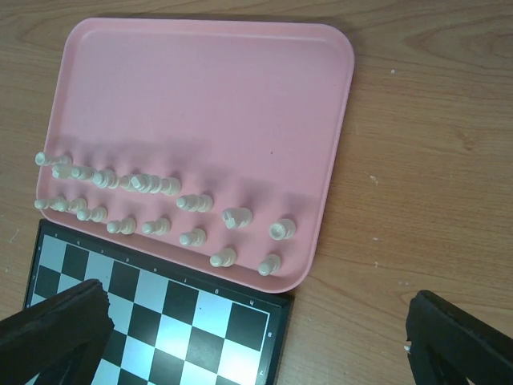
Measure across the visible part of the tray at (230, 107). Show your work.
Actual span ≈ 22.1 cm
Opposite edges: (167, 258), (216, 20)
Apparent span = √((216 − 167)² + (258 − 20)²) = 243 px
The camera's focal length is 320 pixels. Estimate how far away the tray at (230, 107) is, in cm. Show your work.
Distance = focal length × actual span ÷ apparent span = 320 × 22.1 ÷ 243 = 29.1 cm
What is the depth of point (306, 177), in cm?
25.8
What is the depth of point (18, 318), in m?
0.07
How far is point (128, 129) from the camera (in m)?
0.32
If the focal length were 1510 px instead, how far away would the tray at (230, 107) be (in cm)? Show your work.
Distance = focal length × actual span ÷ apparent span = 1510 × 22.1 ÷ 243 = 137.3 cm
